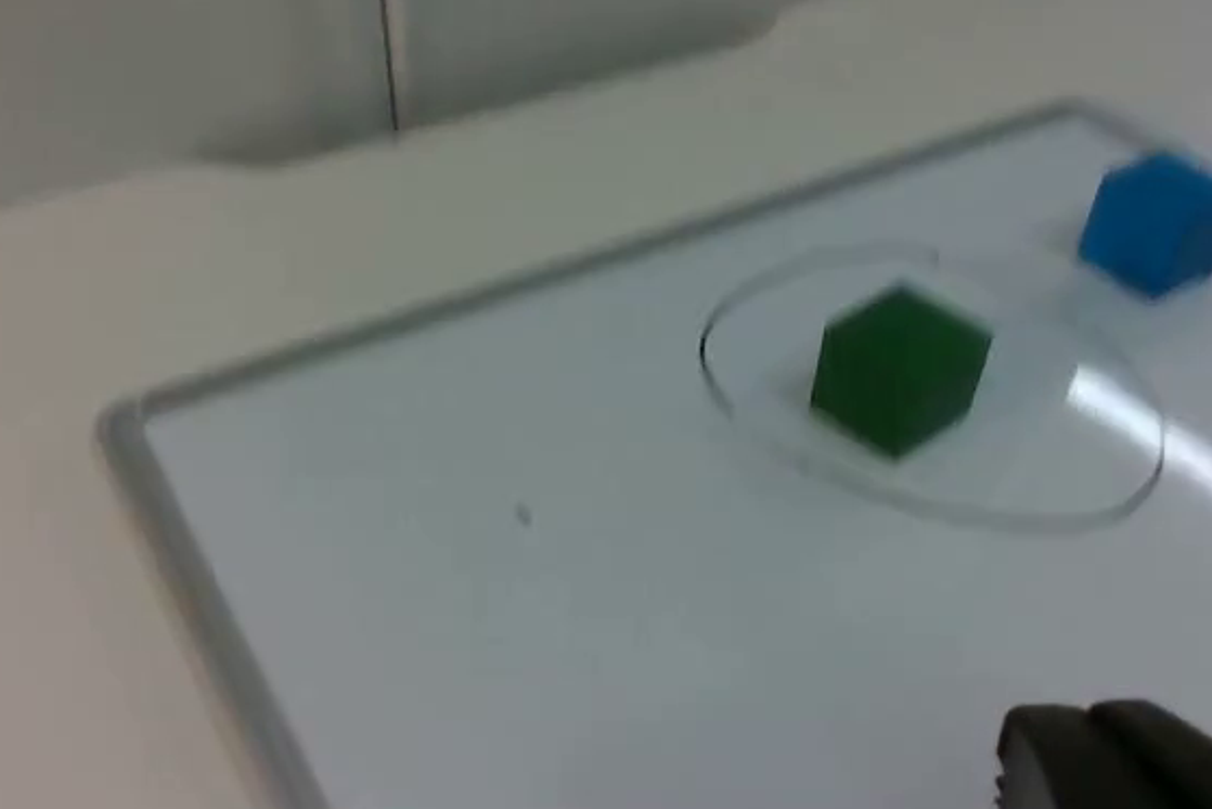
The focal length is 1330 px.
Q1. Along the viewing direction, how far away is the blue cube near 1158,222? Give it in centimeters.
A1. 63.6cm

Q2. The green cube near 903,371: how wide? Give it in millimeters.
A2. 73mm

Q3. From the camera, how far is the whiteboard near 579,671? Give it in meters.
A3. 0.483m

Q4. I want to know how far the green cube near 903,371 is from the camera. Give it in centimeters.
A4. 53.7cm

